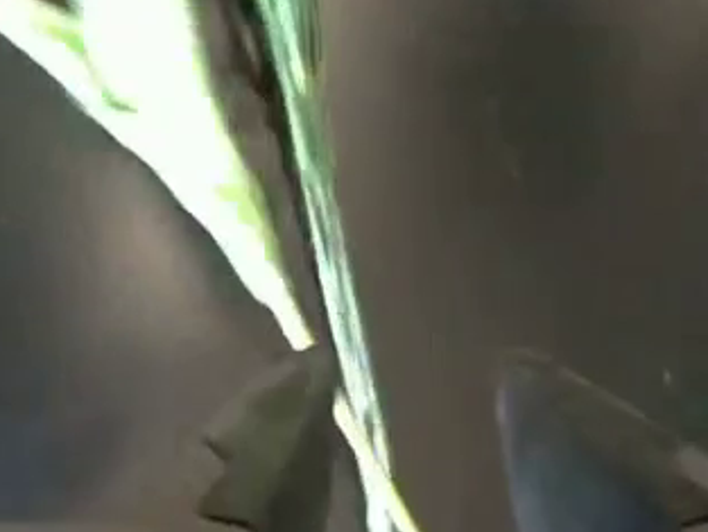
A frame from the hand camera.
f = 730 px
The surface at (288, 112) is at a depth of 18.9 centimetres.
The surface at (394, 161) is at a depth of 20.8 centimetres.
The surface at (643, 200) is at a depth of 24.4 centimetres.
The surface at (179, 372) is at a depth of 18.3 centimetres.
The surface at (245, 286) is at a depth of 19.0 centimetres.
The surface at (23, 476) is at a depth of 16.9 centimetres.
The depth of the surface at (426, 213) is 21.2 centimetres.
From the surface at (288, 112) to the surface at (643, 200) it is 12.8 centimetres.
